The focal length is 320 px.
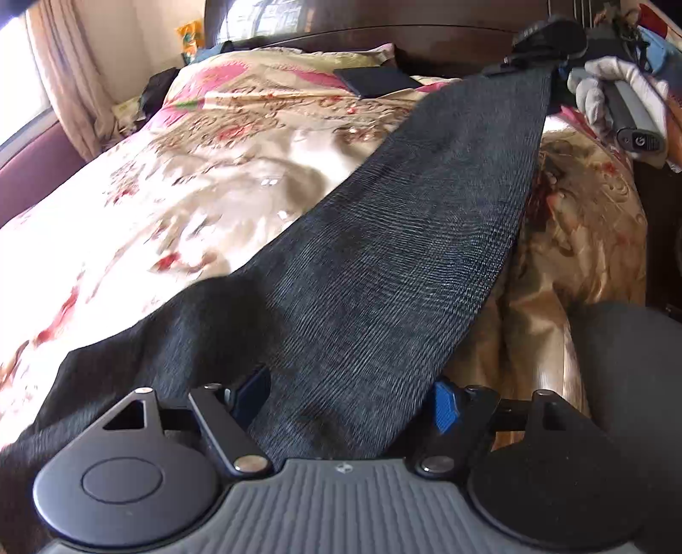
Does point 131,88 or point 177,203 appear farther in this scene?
point 131,88

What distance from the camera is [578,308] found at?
173 mm

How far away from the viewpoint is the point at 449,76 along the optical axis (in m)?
0.673

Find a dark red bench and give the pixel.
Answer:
(25, 170)

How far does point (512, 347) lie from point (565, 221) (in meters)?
0.135

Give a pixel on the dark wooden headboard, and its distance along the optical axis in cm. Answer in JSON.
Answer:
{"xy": [426, 38], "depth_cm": 62.9}

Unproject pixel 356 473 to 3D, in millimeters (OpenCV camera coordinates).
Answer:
(3, 36, 59)

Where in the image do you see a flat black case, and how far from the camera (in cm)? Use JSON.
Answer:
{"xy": [375, 81], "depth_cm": 58.1}

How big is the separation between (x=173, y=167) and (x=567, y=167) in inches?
22.18

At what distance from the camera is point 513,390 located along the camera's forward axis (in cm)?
15.7

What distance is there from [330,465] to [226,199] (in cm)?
32.3

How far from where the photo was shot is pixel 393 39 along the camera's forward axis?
26.71 inches

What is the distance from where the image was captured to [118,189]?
445 mm

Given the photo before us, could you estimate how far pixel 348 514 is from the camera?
0.153 feet

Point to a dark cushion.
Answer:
[630,383]

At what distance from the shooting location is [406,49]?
26.82 inches

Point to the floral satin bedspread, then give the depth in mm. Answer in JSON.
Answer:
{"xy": [192, 179], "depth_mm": 385}

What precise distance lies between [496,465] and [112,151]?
1115mm

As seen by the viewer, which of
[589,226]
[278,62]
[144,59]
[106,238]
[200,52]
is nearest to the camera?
[589,226]

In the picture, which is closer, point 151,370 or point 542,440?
point 542,440

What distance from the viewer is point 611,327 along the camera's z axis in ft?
0.480

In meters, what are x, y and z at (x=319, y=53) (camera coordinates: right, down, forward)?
(-0.066, -0.656, 0.677)
